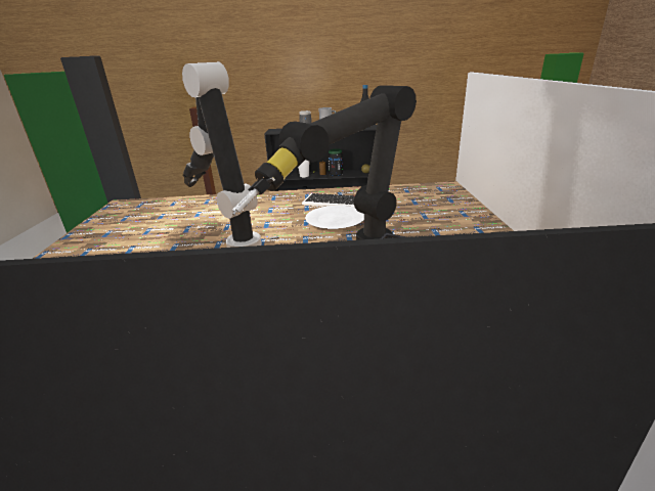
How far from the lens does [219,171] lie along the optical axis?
1243 mm

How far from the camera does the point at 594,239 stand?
2.090ft

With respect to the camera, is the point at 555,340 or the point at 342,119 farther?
the point at 342,119

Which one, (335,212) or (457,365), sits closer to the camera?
(457,365)

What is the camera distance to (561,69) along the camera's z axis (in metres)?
2.216

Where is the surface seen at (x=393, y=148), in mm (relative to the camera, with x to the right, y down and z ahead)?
(214, -313, 1213)

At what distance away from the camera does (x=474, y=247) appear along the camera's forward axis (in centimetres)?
63.5

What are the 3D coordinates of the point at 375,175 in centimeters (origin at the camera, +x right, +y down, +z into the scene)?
(15.7, -23.2, 123.8)

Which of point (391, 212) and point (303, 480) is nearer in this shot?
point (303, 480)

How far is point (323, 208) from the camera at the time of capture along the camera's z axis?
165.6 centimetres

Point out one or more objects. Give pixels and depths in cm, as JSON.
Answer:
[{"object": "keyboard", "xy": [329, 199], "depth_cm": 173.6}]

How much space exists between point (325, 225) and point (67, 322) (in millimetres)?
968

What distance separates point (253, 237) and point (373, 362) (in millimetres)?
763

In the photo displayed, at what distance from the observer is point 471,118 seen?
172.2 centimetres

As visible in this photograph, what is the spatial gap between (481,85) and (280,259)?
1.406 meters

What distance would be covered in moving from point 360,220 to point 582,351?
90.7cm

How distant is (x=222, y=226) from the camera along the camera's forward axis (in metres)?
1.558

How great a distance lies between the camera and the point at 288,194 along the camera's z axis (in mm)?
1878
